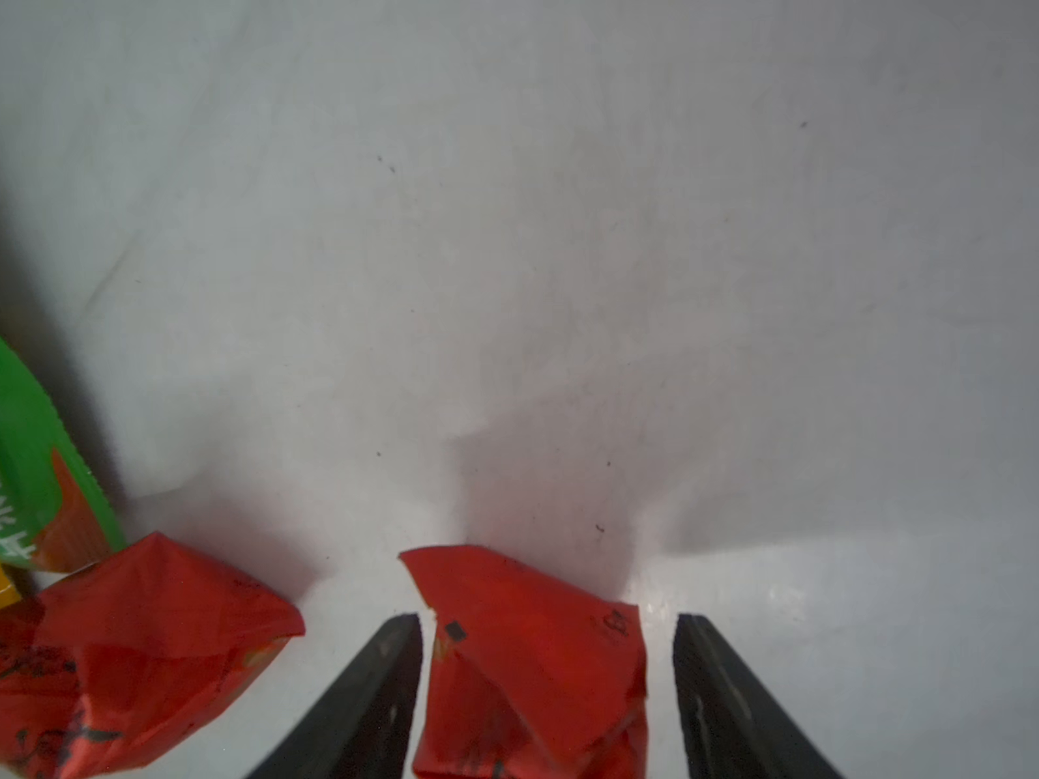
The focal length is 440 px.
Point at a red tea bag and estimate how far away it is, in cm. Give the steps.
Location: (534, 669)
Edges: (431, 663), (645, 663)
Apparent size = 645 - 431 = 214 px
Physical size ≈ 4.1 cm
Depth = focal length × physical size / apparent size = 440 × 4.1 / 214 = 8.4 cm
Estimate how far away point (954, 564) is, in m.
0.09
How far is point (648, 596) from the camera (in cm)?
10.8
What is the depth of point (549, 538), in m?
0.11
